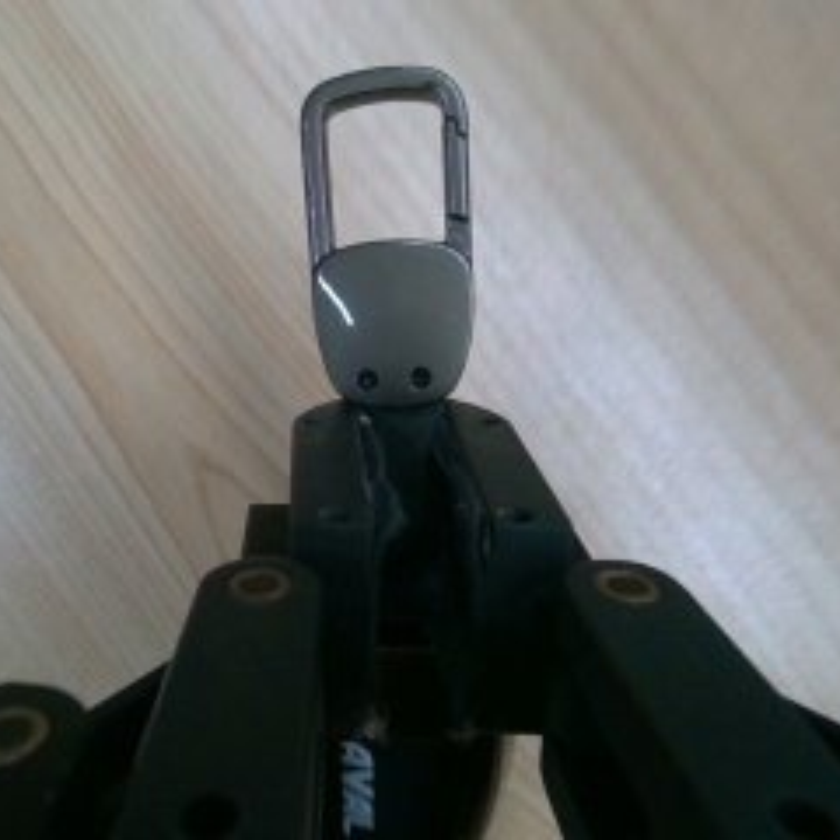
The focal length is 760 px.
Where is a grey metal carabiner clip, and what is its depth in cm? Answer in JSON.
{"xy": [390, 288], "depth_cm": 8.1}
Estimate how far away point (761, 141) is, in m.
0.162
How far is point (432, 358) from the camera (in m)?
0.083
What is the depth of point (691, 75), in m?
0.162
